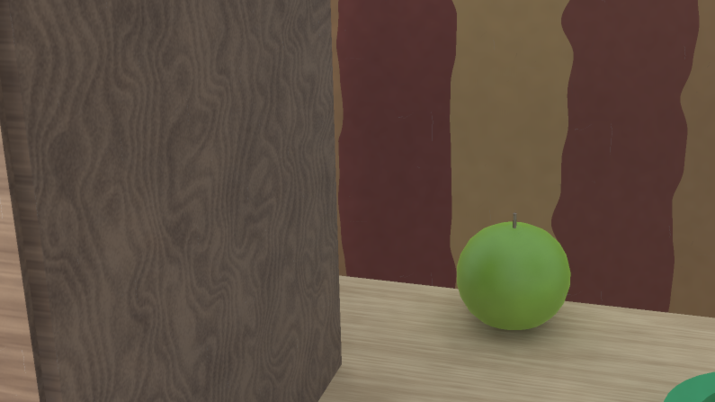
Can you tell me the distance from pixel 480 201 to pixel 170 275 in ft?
2.318

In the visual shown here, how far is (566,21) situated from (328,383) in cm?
50.6

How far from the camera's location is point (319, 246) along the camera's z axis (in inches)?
25.04

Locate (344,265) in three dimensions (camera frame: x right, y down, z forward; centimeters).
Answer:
(-1.4, 7.2, 119.9)

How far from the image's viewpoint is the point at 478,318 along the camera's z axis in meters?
0.730

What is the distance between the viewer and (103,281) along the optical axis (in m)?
0.395

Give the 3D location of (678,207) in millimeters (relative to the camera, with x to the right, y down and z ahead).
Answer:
(317, 6, 1061)

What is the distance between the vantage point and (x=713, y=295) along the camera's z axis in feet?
3.547

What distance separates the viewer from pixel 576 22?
1.029 metres

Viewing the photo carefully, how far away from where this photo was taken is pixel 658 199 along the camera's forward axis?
1064 millimetres

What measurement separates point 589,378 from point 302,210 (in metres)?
0.219

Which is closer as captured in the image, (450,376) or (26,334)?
(26,334)

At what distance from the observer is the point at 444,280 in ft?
3.830

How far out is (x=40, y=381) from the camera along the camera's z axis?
373mm

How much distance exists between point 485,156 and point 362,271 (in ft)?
0.649

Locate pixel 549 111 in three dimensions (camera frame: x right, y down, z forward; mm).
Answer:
(190, -89, 1067)

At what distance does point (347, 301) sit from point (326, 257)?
5.57 inches

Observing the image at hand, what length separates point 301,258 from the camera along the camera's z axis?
1.990 ft

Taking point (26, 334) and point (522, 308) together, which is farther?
point (522, 308)

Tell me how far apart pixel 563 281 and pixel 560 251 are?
0.021 meters
